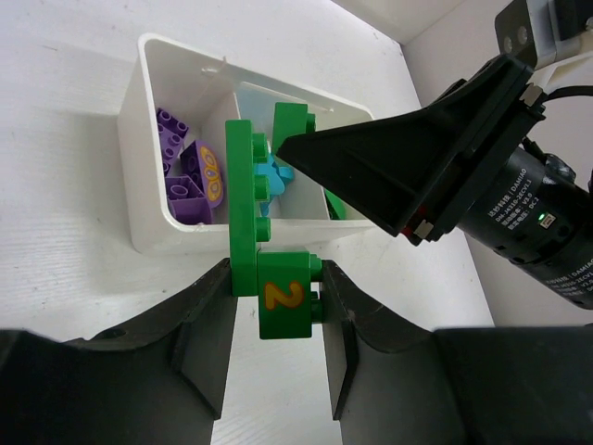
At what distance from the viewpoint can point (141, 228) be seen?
258mm

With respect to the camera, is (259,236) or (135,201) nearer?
(259,236)

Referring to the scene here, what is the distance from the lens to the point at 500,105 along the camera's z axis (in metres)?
0.170

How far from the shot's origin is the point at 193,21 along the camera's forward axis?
404 millimetres

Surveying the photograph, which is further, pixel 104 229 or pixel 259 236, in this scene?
pixel 104 229

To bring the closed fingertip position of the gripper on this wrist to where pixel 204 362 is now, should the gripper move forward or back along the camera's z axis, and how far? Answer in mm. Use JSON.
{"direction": "back", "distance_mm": 61}

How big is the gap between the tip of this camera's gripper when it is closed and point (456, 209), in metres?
0.098

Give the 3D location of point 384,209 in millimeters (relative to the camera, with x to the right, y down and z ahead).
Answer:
(47, -10, 198)

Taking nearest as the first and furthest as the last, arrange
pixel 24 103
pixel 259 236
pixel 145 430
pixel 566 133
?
1. pixel 145 430
2. pixel 259 236
3. pixel 24 103
4. pixel 566 133

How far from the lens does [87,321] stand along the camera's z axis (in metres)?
0.247

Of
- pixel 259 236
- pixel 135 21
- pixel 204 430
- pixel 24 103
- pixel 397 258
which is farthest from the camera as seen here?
pixel 397 258

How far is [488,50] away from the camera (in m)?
0.731

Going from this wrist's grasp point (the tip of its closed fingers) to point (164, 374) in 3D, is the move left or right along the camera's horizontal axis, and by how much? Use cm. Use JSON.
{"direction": "left", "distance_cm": 1.7}

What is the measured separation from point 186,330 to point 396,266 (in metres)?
0.478

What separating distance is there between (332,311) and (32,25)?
33.9cm

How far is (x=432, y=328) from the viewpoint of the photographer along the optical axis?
1.767 feet

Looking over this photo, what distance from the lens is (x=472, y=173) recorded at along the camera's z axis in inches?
7.15

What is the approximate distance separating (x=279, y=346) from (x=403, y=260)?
271mm

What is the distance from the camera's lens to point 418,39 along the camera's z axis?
2.757 ft

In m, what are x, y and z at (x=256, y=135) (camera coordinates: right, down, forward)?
(-0.015, -0.033, 0.132)

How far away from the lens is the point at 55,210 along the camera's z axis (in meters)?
0.255

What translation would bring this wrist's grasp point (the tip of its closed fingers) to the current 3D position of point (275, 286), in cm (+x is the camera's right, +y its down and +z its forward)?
(-0.2, 0.5, -1.8)

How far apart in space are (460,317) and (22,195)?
2.021 feet

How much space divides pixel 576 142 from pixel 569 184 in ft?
1.847

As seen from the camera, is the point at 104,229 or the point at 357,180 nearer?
the point at 357,180

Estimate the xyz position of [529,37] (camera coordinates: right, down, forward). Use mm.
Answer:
(126, -103, 195)

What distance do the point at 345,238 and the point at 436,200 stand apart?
0.271 m
